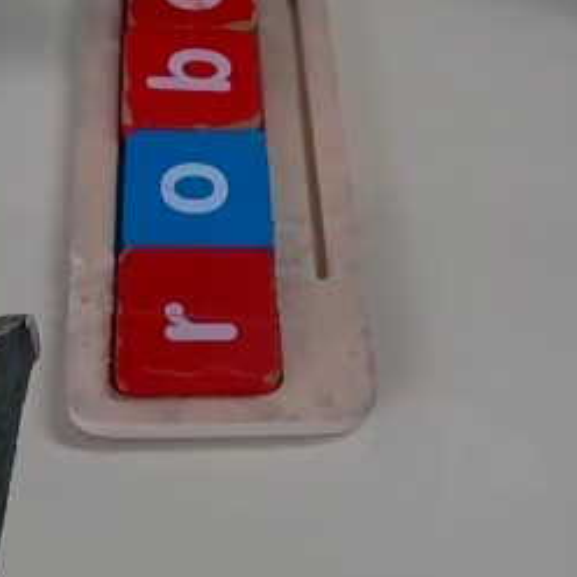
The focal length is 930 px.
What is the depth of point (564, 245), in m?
0.20
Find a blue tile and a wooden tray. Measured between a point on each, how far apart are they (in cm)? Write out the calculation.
Blue tile: pixel (198, 189), depth ≈ 19.2 cm
Wooden tray: pixel (326, 394), depth ≈ 17.8 cm
Offset in the image plane ≈ 4.8 cm
Depth offset = 19.2 − 17.8 = 1.4 cm
Total distance = √(offset in the image plane² + depth offset²) = √(4.8² + 1.4²) = 5.0 cm
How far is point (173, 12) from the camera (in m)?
0.22
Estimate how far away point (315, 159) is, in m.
0.21
